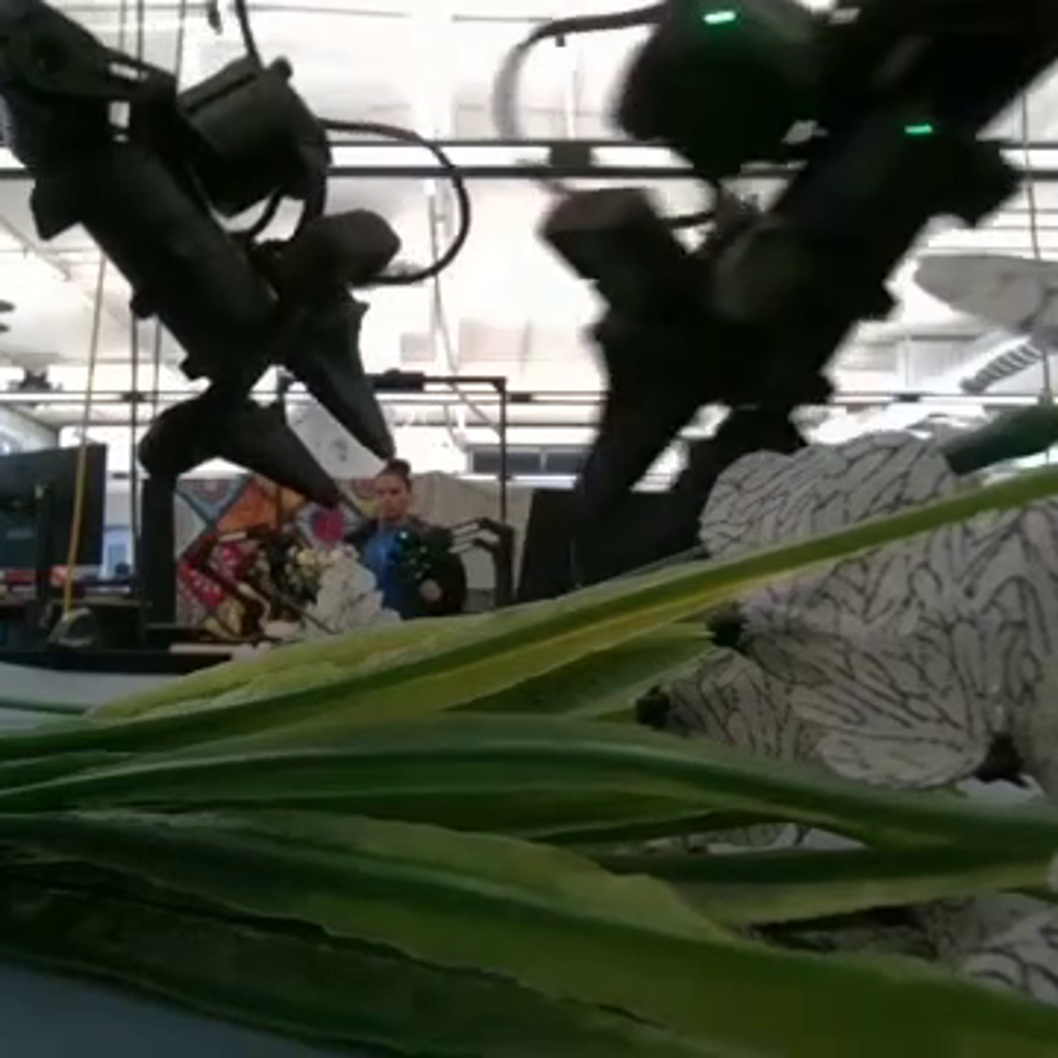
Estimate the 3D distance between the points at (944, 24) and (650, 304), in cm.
14.9
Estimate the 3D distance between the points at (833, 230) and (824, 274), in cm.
1.5
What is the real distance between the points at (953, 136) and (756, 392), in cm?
11.4
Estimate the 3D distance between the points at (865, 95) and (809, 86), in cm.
2.6
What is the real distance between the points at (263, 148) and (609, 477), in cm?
28.7
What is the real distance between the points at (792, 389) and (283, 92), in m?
0.314
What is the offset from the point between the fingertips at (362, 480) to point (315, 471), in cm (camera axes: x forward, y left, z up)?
1.6, 2.7, 0.6
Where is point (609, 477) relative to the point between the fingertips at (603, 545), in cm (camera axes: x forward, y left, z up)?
-2.0, 0.1, 2.4
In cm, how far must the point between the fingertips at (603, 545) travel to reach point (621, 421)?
4.7
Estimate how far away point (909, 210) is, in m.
0.351
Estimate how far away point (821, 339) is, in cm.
34.7
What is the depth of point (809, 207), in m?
0.351
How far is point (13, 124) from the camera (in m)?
0.473
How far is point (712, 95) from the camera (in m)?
0.364
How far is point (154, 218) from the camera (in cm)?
47.1
